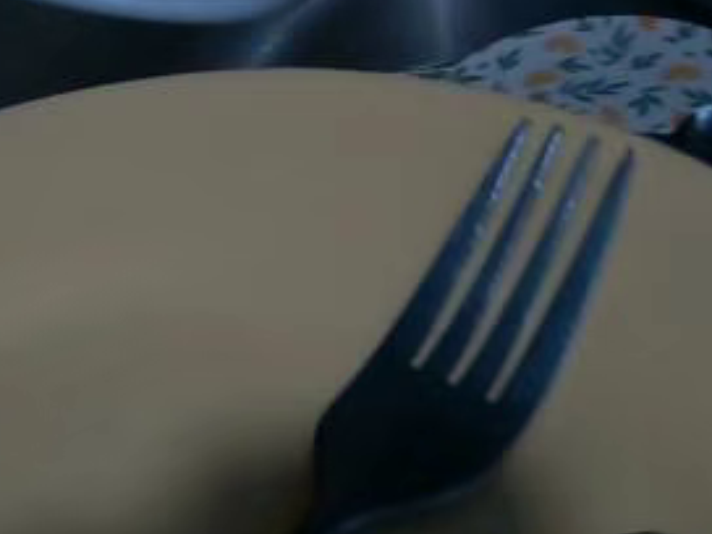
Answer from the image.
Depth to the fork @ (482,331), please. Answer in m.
0.133 m
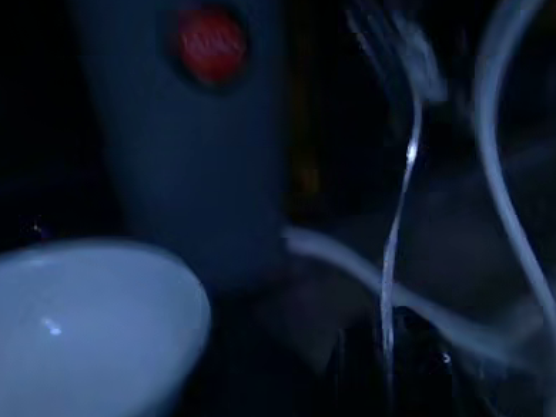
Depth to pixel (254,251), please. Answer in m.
0.394 m
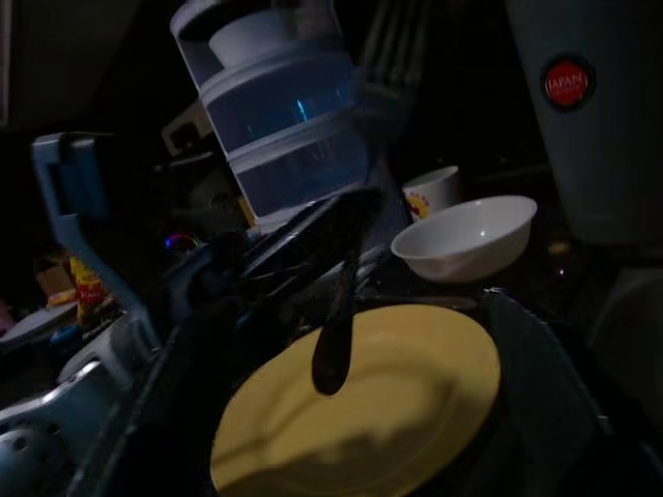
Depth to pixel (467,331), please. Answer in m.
0.310 m
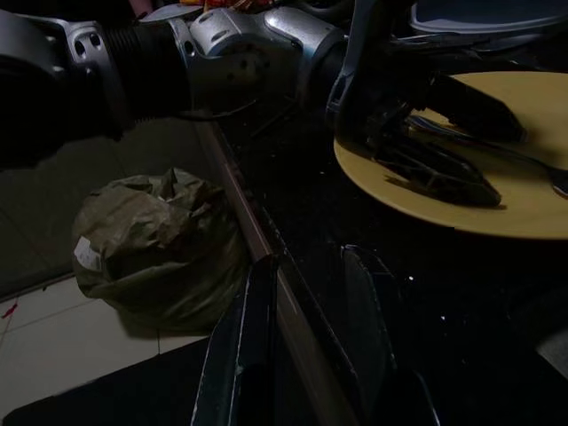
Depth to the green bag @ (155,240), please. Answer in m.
0.936 m
